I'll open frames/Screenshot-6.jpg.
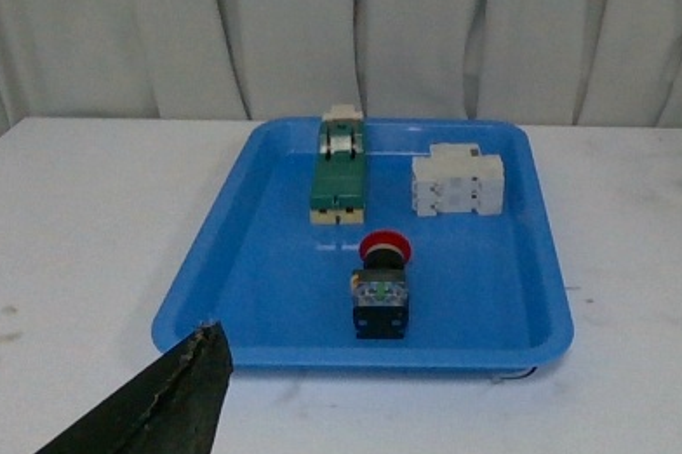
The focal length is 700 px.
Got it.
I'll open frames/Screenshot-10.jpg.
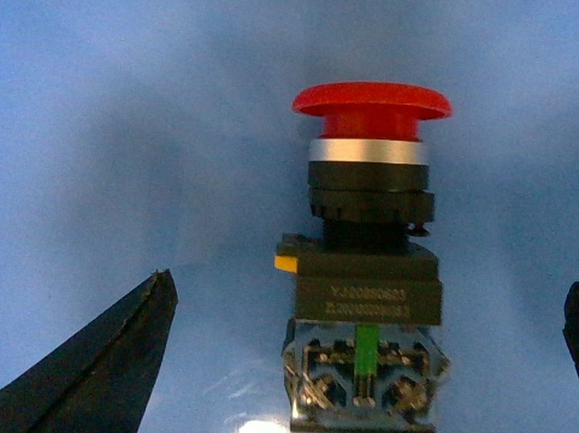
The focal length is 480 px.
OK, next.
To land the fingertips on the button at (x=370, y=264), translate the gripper 0.2 cm right, 0.0 cm up and 0.4 cm forward.
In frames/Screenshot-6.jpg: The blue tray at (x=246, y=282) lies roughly 44.9 cm from the fingertips.
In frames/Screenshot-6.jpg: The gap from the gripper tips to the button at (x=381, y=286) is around 36.4 cm.
